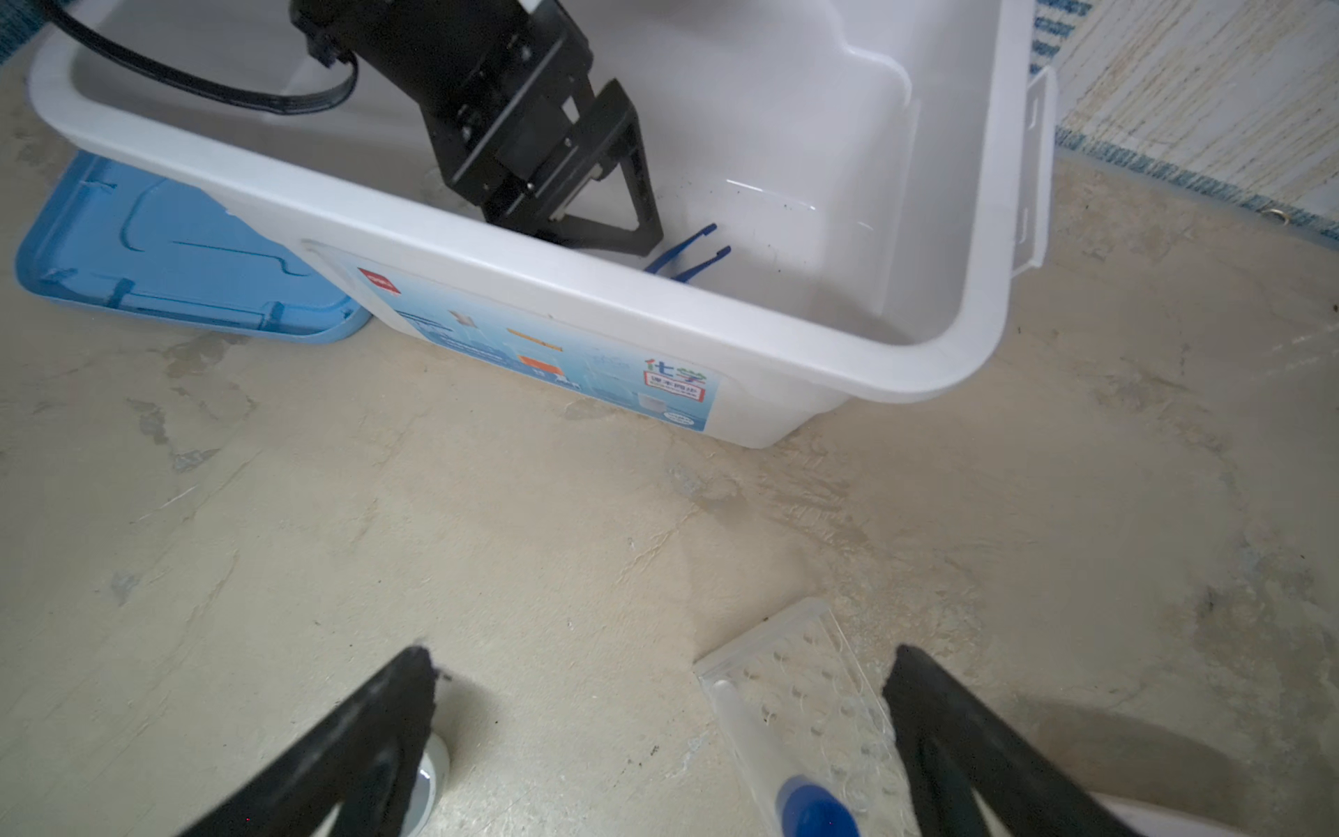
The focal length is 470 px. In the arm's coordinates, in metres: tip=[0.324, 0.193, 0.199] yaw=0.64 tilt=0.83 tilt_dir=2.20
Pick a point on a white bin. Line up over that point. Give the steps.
White bin: at (942, 363)
Where the gripper would land: (654, 632)
Gap right in the picture ≈ 0.079 m
Gap up in the picture ≈ 0.071 m
Picture right, in the arm's axes = (cos(yaw), sin(yaw)) = (cos(0.64), sin(0.64)) = (0.802, 0.597)
Picture up, in the arm's axes = (-sin(yaw), cos(yaw)) = (-0.597, 0.802)
Move = gap right × picture right + gap up × picture up = 0.079 × (0.802, 0.597) + 0.071 × (-0.597, 0.802) = (0.021, 0.104) m
New position = tip + move = (0.324, 0.193) + (0.021, 0.104) = (0.345, 0.297) m
Length of the move = √(0.021² + 0.104²) = 0.106 m
Lined up before moving (within 0.02 m)? 0.106 ≥ 0.02, so no
